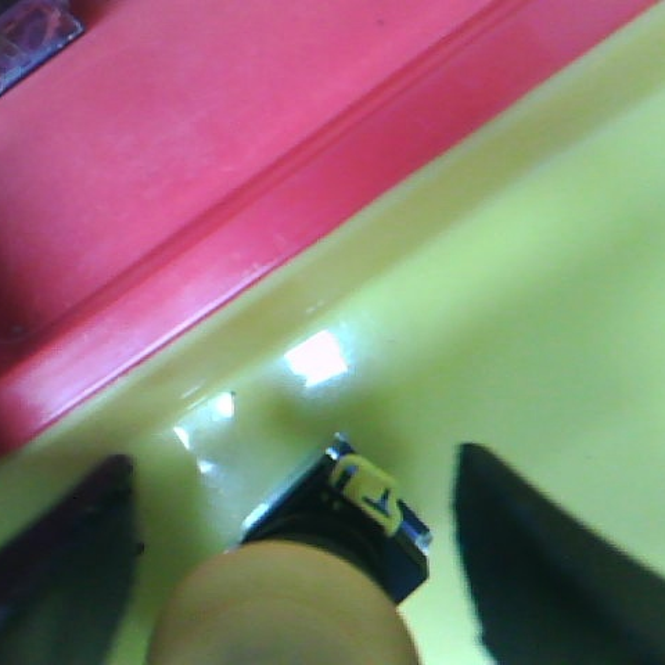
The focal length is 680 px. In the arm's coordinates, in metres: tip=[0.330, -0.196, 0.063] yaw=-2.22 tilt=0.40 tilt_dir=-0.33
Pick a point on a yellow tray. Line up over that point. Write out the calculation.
Yellow tray: pixel (531, 301)
Going straight down, the gripper lands at: (308, 503)
Error right in the image ≈ 0.046 m
Error up in the image ≈ 0.036 m
Image right, in the arm's axes = (cos(yaw), sin(yaw)) = (cos(-2.22), sin(-2.22)) = (-0.605, -0.797)
Image up, in the arm's axes = (-sin(yaw), cos(yaw)) = (0.797, -0.605)
Move = error right × image right + error up × image up = 0.046 × (-0.605, -0.797) + 0.036 × (0.797, -0.605) = (0.001, -0.058) m
Target = tip + move = (0.330, -0.196) + (0.001, -0.058) = (0.331, -0.254) m
Length of the move = √(0.001² + (-0.058)²) = 0.058 m
Lined up already (within 0.02 m)? 0.058 ≥ 0.02, so no
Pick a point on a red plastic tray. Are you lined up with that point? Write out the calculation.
Red plastic tray: pixel (43, 234)
Going straight down, the gripper lands at: (308, 503)
Error right in the image ≈ -0.070 m
Error up in the image ≈ 0.055 m
Image right, in the arm's axes = (cos(yaw), sin(yaw)) = (cos(-2.22), sin(-2.22)) = (-0.605, -0.797)
Image up, in the arm's axes = (-sin(yaw), cos(yaw)) = (0.797, -0.605)
Move = error right × image right + error up × image up = -0.070 × (-0.605, -0.797) + 0.055 × (0.797, -0.605) = (0.086, 0.023) m
Target = tip + move = (0.330, -0.196) + (0.086, 0.023) = (0.416, -0.173) m
Length of the move = √(0.086² + 0.023²) = 0.089 m
Lined up (within 0.02 m)? 0.089 ≥ 0.02, so no
